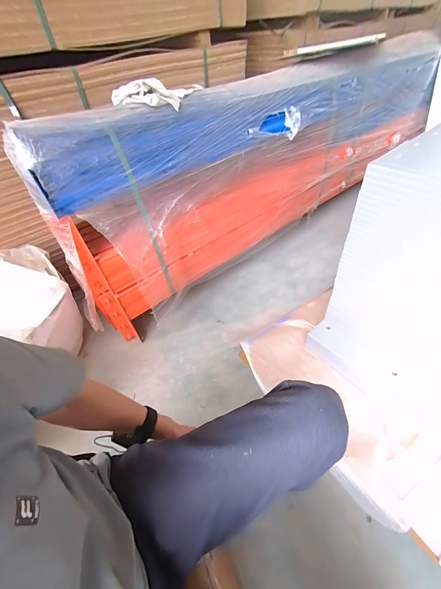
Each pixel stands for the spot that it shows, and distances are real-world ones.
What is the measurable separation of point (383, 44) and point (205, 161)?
1.025 meters

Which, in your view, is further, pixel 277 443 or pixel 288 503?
pixel 288 503

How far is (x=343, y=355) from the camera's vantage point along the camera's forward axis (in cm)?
72.6

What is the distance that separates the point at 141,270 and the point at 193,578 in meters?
0.752

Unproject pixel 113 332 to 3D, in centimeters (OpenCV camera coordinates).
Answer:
(-44.9, 16.5, 111.5)

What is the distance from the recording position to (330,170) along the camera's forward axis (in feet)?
4.095

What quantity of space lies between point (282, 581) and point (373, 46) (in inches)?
73.01

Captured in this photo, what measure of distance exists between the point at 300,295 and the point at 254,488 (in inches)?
34.90

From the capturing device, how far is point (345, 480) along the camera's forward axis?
58.3 cm

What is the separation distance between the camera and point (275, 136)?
3.087 ft

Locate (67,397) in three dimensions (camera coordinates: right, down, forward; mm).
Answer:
(-177, 121, 305)

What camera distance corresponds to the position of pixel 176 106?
2.323 feet

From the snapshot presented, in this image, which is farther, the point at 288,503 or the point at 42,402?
the point at 288,503

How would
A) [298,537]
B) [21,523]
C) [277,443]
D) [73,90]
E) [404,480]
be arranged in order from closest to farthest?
[21,523], [277,443], [404,480], [298,537], [73,90]

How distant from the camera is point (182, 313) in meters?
1.130

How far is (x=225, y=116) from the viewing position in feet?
2.642

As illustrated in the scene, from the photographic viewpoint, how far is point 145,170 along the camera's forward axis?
735 mm

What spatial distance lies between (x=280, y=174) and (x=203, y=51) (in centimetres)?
61.1

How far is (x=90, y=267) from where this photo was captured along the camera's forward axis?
31.88 inches

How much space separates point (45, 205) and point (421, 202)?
817mm

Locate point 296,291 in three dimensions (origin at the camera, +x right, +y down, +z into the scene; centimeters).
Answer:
(35.0, -1.0, 113.9)

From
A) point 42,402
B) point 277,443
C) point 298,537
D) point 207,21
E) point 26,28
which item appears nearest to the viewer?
point 42,402

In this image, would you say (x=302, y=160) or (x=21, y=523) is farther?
(x=302, y=160)
